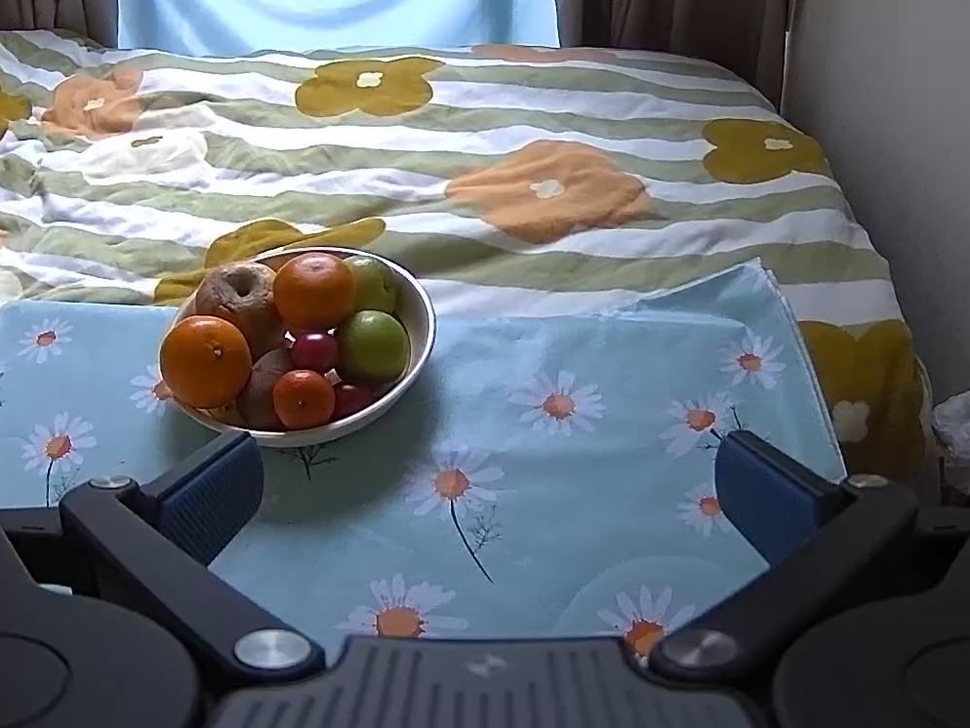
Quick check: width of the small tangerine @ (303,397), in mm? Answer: 40 mm.
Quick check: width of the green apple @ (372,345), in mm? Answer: 47 mm.
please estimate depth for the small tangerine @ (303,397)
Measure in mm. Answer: 432 mm.
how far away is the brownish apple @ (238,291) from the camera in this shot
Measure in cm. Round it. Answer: 50 cm.
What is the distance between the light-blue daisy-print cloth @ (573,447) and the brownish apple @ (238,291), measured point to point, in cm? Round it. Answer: 26 cm.
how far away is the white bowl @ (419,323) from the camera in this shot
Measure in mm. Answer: 527 mm.
